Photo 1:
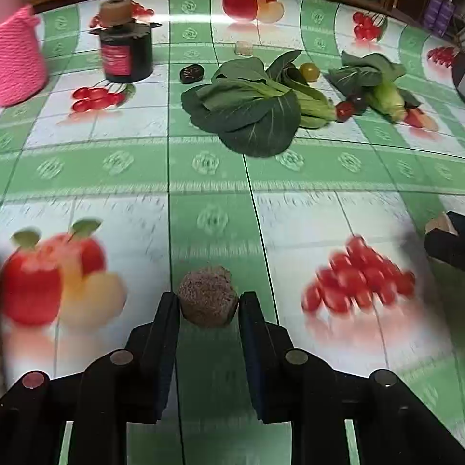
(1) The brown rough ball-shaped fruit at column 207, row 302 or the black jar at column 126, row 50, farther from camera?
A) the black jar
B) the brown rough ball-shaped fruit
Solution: A) the black jar
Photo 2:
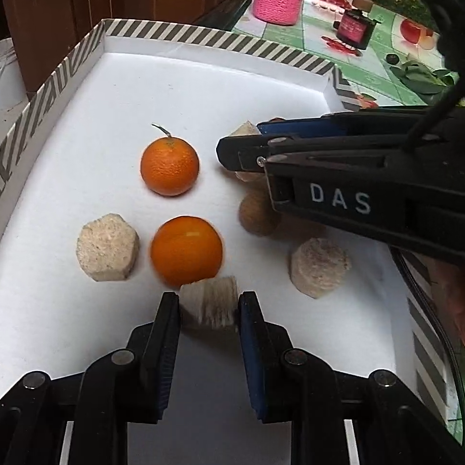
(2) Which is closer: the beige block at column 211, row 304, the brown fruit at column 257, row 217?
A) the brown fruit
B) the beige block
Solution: B) the beige block
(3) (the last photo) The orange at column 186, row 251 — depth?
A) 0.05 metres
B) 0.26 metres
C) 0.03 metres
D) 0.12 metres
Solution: D) 0.12 metres
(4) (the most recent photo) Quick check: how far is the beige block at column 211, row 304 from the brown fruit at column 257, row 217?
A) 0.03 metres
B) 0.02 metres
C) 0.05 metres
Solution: C) 0.05 metres
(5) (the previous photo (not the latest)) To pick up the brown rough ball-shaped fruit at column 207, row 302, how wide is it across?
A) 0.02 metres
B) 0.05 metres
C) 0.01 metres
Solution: A) 0.02 metres
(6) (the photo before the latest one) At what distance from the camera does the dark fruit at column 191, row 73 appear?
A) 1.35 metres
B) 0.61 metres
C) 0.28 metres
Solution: C) 0.28 metres
